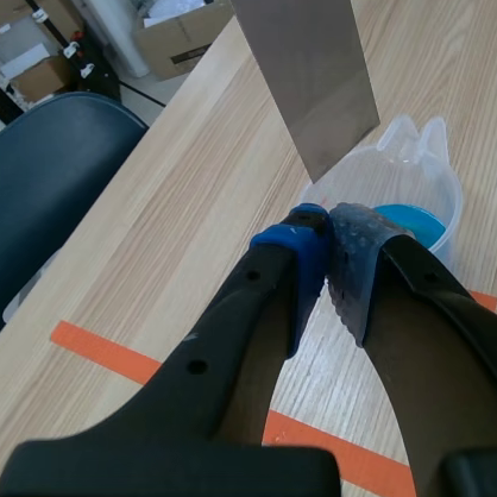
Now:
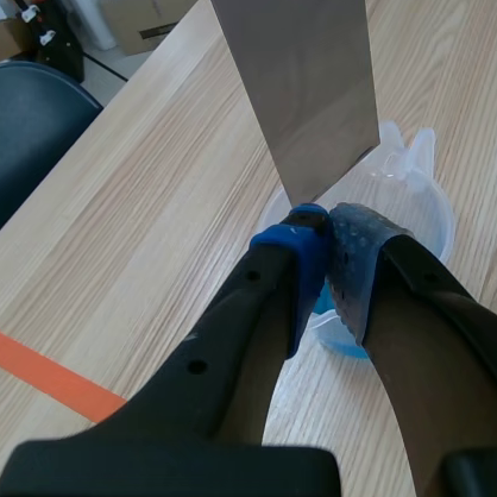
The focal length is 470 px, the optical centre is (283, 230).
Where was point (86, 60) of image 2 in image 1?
[122, 88]
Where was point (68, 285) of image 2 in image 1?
[130, 282]
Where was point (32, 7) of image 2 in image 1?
[73, 44]
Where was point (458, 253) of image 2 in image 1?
[476, 228]
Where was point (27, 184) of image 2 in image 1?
[86, 200]
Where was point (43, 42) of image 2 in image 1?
[83, 75]
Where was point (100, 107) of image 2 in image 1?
[146, 127]
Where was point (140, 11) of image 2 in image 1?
[171, 38]
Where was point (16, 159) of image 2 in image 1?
[75, 178]
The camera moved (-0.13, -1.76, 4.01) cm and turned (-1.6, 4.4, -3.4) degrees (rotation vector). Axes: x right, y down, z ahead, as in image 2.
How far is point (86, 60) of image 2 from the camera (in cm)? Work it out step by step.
Same point in image 1: (122, 88)
Lens distortion: small
With the camera's turn undone = (122, 88) rotated by (1.6, -4.4, 3.4) degrees = (88, 58)
Shift in x = 88 - 86 = 2 px, too small to triangulate
Depth by eye ≈ 205.8 cm
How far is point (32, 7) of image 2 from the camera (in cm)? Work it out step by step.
Same point in image 1: (73, 44)
Lens distortion: small
With the camera's turn undone = (73, 44) rotated by (1.6, -4.4, 3.4) degrees = (38, 7)
Shift in x = 38 - 32 = 6 px, too small to triangulate
Depth by eye ≈ 160.9 cm
